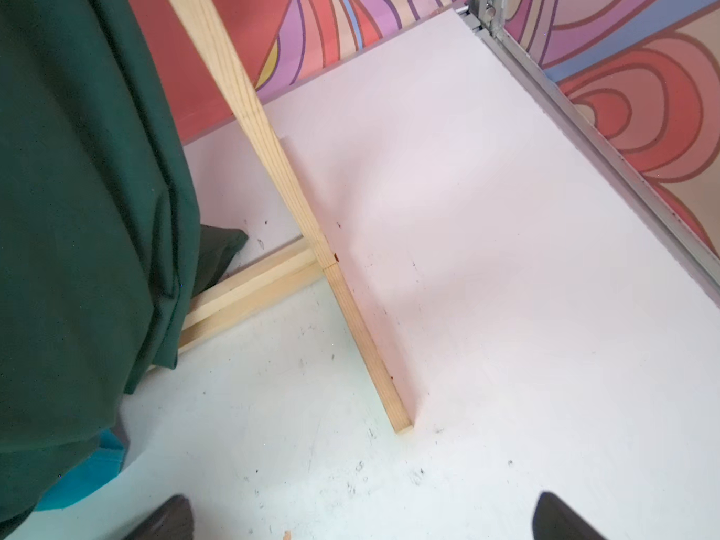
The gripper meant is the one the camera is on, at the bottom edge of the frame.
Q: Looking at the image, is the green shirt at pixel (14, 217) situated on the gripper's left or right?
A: Aligning the TCP with the green shirt at pixel (14, 217) requires a shift to the left.
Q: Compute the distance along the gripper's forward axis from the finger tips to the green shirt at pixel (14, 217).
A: Along the tool axis, the green shirt at pixel (14, 217) sits beyond the tool tip by 0.074 meters.
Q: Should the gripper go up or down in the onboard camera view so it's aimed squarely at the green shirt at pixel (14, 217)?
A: In my own camera frame, to point at the green shirt at pixel (14, 217) I have to go up.
